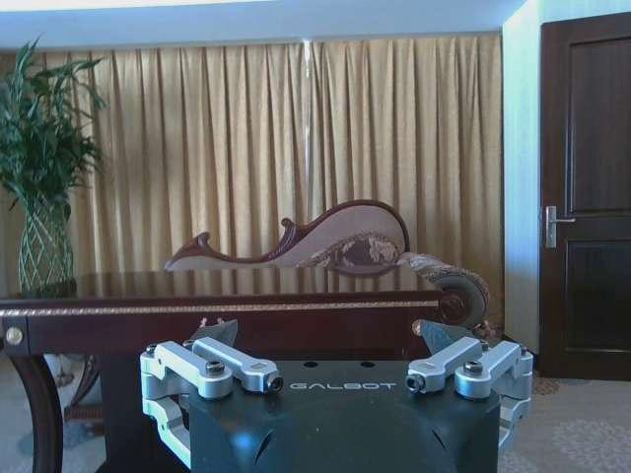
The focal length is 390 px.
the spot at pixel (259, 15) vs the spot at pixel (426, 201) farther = the spot at pixel (426, 201)
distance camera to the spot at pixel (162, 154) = 312 centimeters
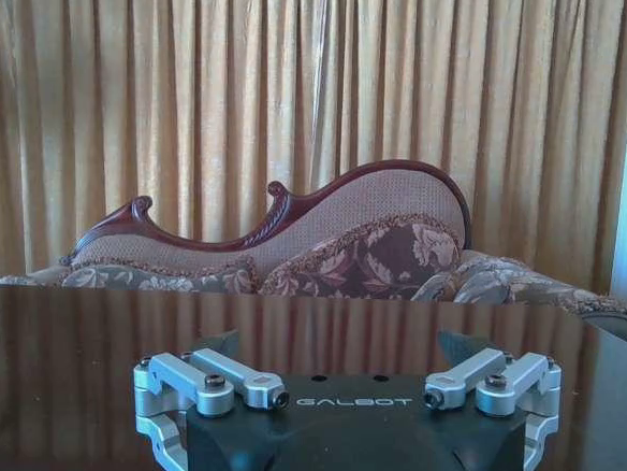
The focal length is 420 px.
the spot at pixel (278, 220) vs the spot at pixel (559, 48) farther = the spot at pixel (559, 48)
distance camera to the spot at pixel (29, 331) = 42 centimeters
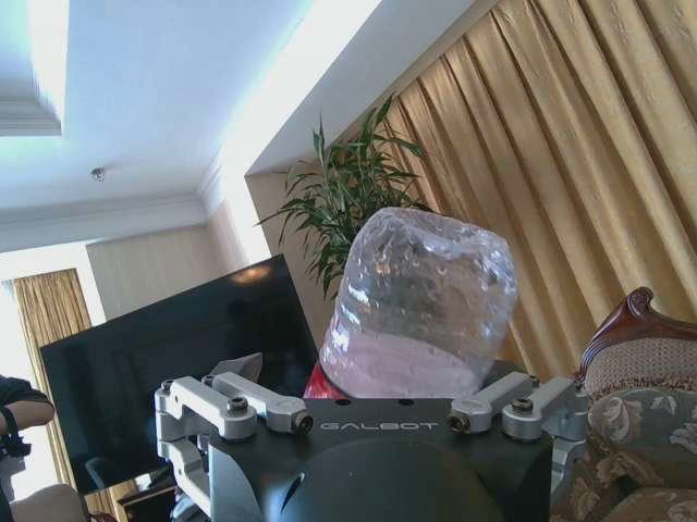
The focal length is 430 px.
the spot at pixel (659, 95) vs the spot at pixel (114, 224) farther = the spot at pixel (114, 224)
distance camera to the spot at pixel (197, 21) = 173 centimeters
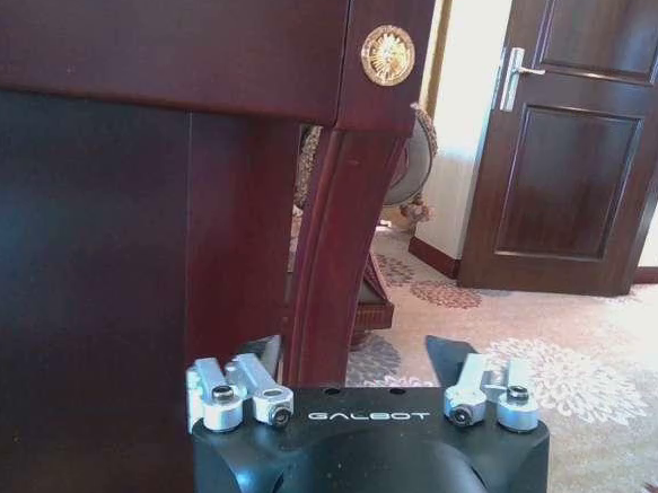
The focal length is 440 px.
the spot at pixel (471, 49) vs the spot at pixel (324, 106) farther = the spot at pixel (471, 49)
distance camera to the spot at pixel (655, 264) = 232 centimeters
